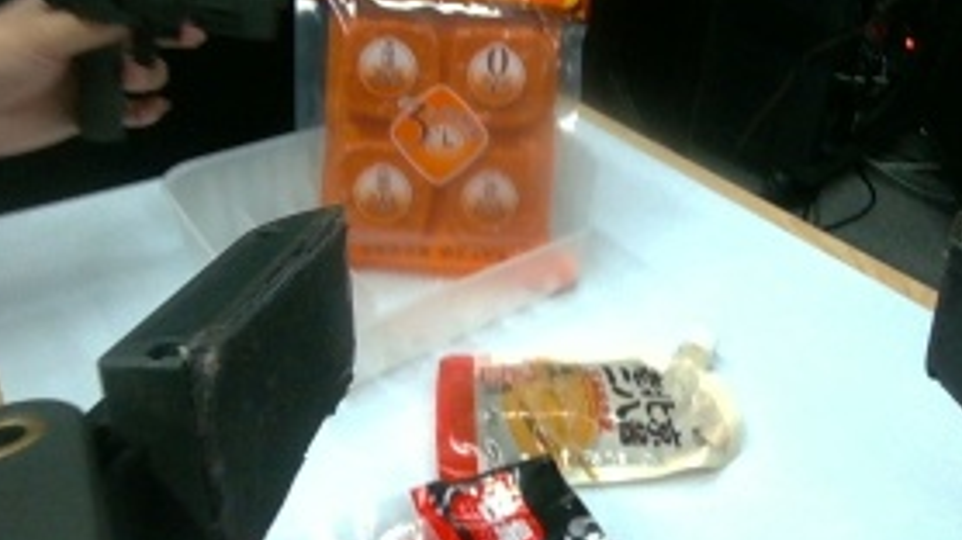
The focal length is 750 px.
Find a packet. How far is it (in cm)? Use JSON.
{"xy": [631, 420], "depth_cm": 39.5}
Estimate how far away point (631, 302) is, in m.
0.503
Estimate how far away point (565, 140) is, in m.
0.502
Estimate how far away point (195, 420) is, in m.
0.064
